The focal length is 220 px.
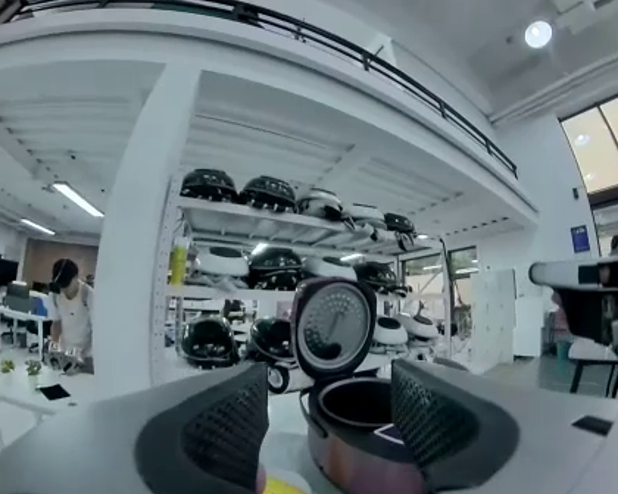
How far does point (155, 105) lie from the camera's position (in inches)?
36.52

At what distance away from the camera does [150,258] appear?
889 mm

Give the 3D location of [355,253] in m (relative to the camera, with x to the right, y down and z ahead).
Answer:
(0.447, 0.063, 2.112)

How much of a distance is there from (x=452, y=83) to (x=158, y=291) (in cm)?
522.6

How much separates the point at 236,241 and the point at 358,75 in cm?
156.8

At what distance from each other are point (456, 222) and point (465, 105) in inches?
96.20

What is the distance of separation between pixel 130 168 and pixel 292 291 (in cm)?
98.1

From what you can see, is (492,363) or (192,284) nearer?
(192,284)

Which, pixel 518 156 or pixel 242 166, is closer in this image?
pixel 242 166

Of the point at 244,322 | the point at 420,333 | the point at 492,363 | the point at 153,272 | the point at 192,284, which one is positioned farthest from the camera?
the point at 244,322

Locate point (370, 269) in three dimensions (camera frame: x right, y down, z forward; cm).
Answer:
(42.4, 15.8, 149.9)

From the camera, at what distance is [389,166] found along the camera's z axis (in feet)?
8.127

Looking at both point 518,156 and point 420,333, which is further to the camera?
point 518,156

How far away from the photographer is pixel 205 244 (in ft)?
5.470

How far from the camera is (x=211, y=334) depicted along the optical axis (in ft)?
3.709

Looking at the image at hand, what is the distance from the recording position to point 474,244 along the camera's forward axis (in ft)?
14.651

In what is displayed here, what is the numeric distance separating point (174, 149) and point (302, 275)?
957mm

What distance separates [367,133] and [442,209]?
8.094 feet

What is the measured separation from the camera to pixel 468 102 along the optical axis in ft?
11.305

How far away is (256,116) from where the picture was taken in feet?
5.964

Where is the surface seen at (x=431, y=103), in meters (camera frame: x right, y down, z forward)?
(1.562, -1.915, 2.391)

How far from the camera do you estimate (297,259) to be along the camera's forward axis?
1.275 meters

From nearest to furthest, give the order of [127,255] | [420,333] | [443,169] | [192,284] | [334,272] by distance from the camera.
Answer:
[127,255] < [192,284] < [334,272] < [420,333] < [443,169]
